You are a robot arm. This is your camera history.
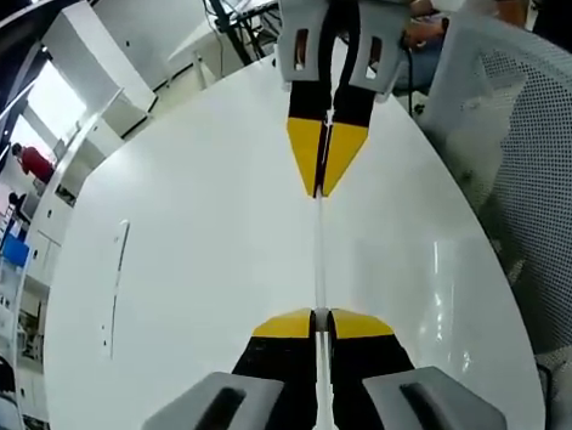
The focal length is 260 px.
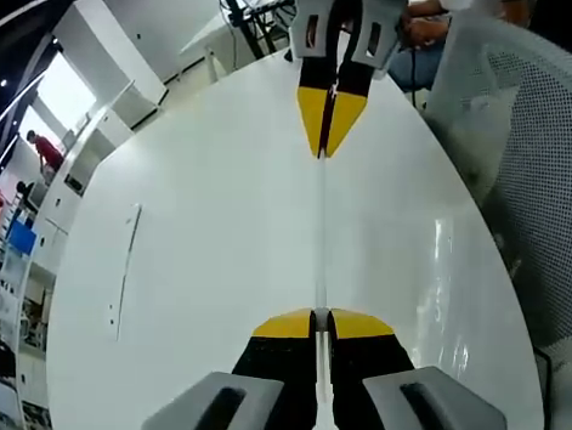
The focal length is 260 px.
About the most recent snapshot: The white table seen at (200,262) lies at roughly 36 cm from the camera.
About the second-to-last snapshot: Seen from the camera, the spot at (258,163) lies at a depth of 40 cm.
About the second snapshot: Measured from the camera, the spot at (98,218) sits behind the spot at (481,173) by 42 cm.
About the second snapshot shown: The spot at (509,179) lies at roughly 20 cm from the camera.
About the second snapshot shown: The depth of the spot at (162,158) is 61 cm.
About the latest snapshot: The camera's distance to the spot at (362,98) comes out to 16 cm.
